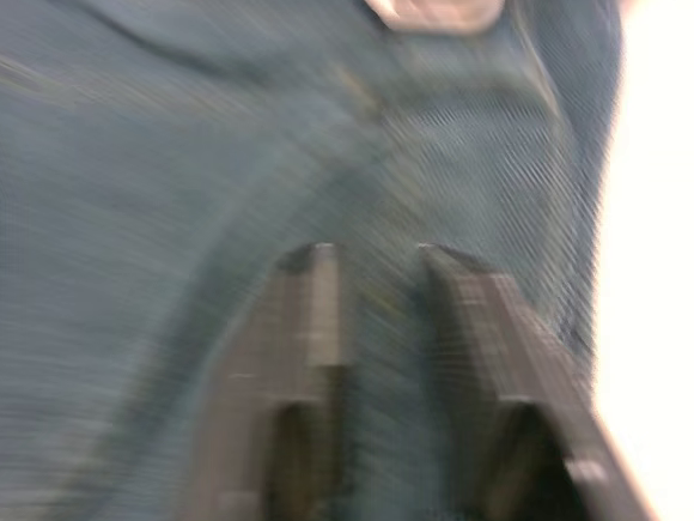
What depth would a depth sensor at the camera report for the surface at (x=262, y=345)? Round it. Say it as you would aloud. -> Seven centimetres
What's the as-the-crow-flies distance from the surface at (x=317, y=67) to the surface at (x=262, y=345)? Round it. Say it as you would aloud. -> Nine centimetres
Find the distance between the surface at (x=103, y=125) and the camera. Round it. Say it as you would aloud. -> Twelve centimetres
